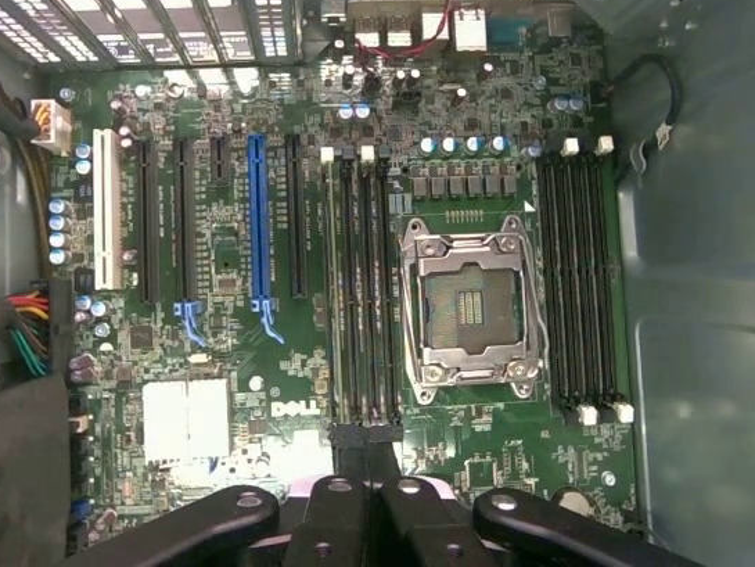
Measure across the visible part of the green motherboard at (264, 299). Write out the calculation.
True span ≈ 25.8 cm
Opposite edges: (77, 314), (546, 279)
Apparent span = √((546 - 77)² + (314 - 279)²) = 470 px
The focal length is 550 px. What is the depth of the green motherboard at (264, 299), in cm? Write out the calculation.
Distance = focal length · true span / apparent span = 550 · 25.8 / 470 = 30.2 cm
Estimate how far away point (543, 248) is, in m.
0.309
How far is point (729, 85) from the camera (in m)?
0.228
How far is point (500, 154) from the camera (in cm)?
31.2
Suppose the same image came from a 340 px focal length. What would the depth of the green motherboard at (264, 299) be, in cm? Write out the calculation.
Distance = focal length · true span / apparent span = 340 · 25.8 / 470 = 18.7 cm
